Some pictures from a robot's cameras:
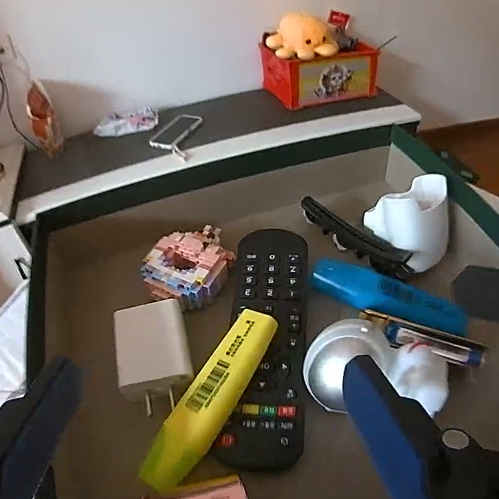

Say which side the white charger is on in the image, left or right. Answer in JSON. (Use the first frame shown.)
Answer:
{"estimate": "left"}
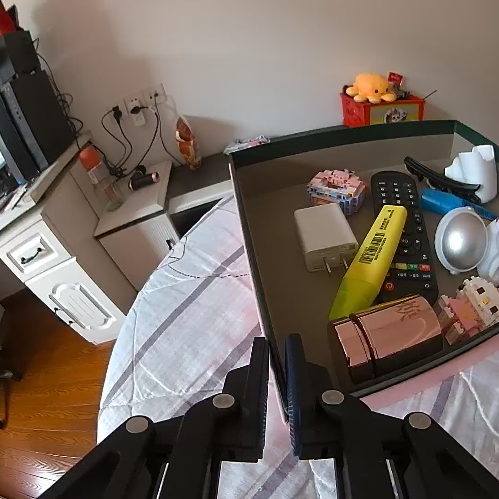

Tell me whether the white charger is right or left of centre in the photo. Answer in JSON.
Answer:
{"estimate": "right"}
